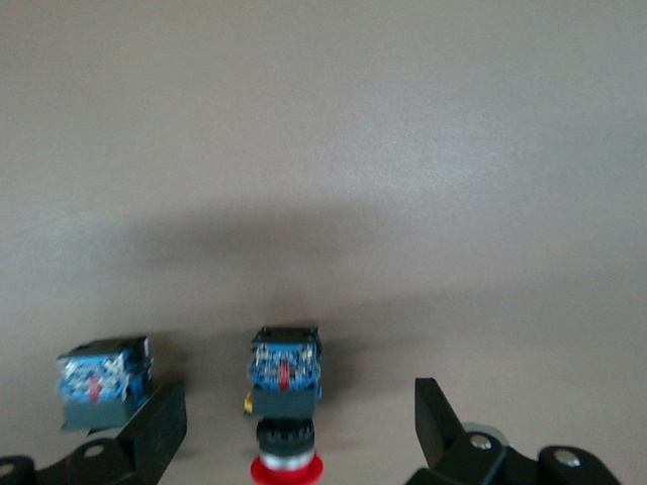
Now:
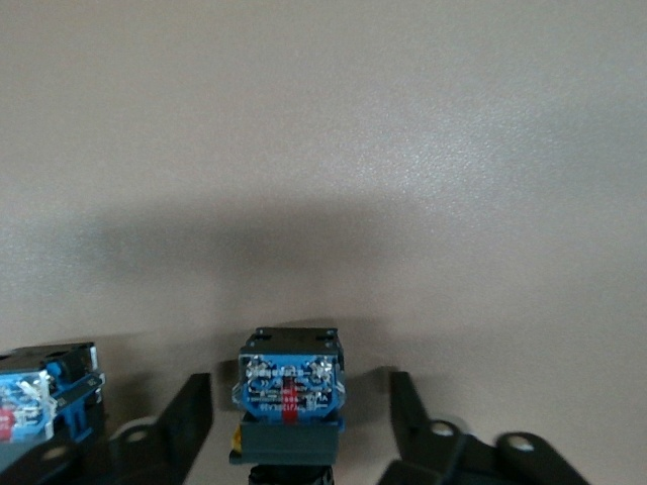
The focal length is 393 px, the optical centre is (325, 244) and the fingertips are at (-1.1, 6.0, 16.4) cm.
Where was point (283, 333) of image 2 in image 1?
[279, 331]
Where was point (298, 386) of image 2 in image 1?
[289, 366]
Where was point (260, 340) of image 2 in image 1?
[264, 335]
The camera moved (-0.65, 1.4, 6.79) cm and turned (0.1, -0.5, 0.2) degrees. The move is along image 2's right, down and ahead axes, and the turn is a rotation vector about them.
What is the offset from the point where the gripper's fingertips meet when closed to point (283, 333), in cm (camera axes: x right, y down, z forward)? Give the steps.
In image 1: (279, 331)
Lens distortion: small
Without the rotation = (279, 331) rotated by (-0.1, 0.5, -0.2) degrees = (283, 332)
Parallax in y = 332 - 333 = -1 px, too small to triangulate
Depth ~ 14.9 cm
Right of the camera = (x - centre x) * depth / focal length = (283 - 325) * 14.9 / 393 = -1.6 cm
Down from the camera = (y - centre y) * depth / focal length = (333 - 244) * 14.9 / 393 = 3.4 cm
Offset = (right, down, depth) - fingertips = (-1.6, 3.4, 14.9) - (-1.1, 6.0, 16.4) = (-0.5, -2.6, -1.5) cm
Between the fingers? no
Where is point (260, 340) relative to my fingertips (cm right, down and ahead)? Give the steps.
In image 1: (264, 335)
Lens distortion: small
Without the rotation = (264, 335) rotated by (-0.1, 0.5, -0.2) degrees = (268, 336)
Parallax in x = 268 - 260 = 8 px, too small to triangulate
Depth ~ 14.4 cm
Right of the camera = (x - centre x) * depth / focal length = (260 - 325) * 14.4 / 393 = -2.4 cm
Down from the camera = (y - centre y) * depth / focal length = (340 - 244) * 14.4 / 393 = 3.5 cm
Offset = (right, down, depth) - fingertips = (-2.4, 3.5, 14.4) - (-1.1, 6.0, 16.4) = (-1.3, -2.5, -2.0) cm
Between the fingers? no
